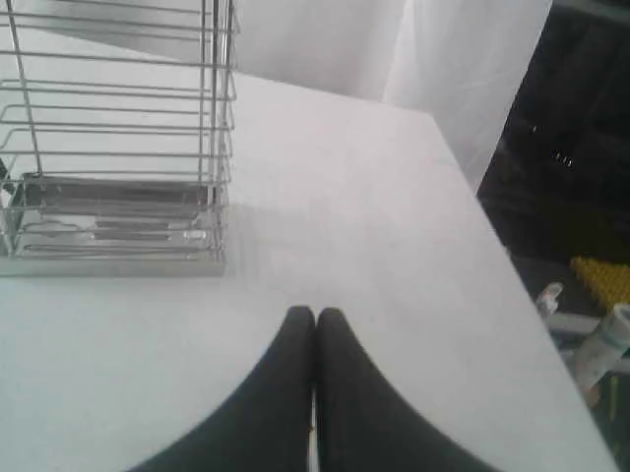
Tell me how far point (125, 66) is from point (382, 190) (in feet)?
1.29

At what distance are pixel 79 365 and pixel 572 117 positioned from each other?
1.73 metres

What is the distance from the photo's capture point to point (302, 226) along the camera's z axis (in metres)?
0.46

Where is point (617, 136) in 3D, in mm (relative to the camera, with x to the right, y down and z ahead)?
(1023, -261, 1649)

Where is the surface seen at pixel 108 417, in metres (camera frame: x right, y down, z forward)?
(-0.112, 0.112, 0.269)

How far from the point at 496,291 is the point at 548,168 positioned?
4.864 feet

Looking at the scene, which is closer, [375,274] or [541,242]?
[375,274]

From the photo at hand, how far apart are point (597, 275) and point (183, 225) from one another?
1414 mm

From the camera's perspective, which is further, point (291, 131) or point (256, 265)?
point (291, 131)

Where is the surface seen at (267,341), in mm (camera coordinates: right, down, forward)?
(-32, 89, 336)

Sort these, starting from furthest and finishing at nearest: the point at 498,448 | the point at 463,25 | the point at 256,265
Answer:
the point at 463,25 > the point at 256,265 > the point at 498,448

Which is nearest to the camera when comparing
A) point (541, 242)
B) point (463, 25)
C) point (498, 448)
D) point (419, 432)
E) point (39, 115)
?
point (419, 432)

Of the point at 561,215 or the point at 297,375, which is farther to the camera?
the point at 561,215

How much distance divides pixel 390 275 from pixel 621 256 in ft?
4.97

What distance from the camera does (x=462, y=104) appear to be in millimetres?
759

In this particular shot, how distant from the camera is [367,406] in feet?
0.24

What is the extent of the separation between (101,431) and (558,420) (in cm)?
29.1

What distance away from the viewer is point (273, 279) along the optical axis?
38.8 cm

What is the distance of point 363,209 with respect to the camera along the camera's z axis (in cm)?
50.1

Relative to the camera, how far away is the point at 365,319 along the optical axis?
374 mm

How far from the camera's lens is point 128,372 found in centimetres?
29.5

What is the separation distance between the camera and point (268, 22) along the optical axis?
0.71 metres

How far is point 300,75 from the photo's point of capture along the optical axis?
0.75 metres
